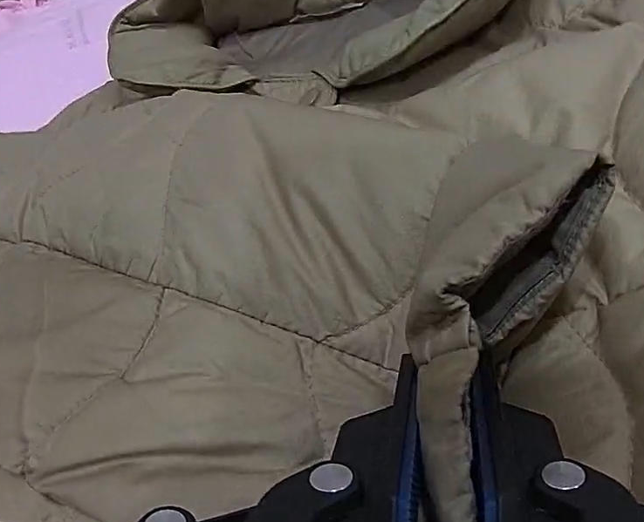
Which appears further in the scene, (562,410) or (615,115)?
(615,115)

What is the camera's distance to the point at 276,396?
0.133 metres

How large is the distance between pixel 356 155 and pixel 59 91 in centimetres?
40.5

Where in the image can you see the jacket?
[291,267]

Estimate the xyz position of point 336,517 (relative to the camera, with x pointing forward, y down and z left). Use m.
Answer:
(0.069, 0.035, 0.000)

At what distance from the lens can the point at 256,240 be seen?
6.05 inches

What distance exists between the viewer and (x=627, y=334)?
0.100 meters

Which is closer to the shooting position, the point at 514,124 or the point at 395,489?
the point at 395,489

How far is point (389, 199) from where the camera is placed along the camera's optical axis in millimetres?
141

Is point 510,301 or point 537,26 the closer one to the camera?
point 510,301

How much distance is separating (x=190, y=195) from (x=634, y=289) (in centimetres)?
13.0

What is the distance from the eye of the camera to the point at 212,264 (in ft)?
0.516

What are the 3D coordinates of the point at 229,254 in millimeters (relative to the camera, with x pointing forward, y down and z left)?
(156, -2, 27)

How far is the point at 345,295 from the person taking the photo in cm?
13.9

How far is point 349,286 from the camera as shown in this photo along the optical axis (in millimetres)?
139

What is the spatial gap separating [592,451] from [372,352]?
59 millimetres

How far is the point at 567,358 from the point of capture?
103mm

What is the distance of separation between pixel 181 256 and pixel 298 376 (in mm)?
55
